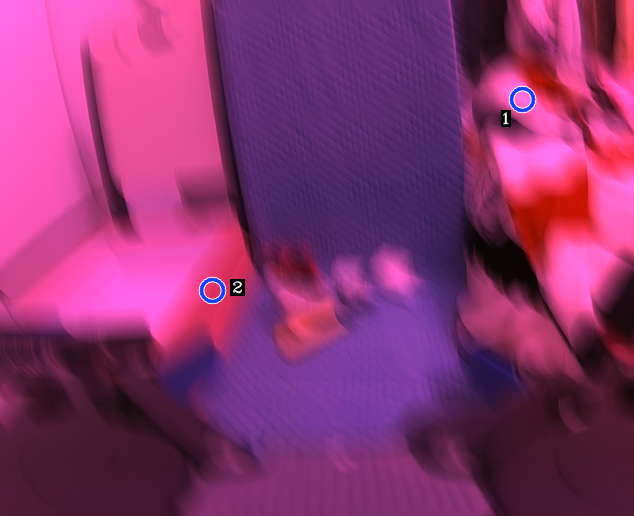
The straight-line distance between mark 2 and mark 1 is 0.548 m.
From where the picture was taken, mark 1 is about 0.499 m away.
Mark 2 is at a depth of 0.505 m.
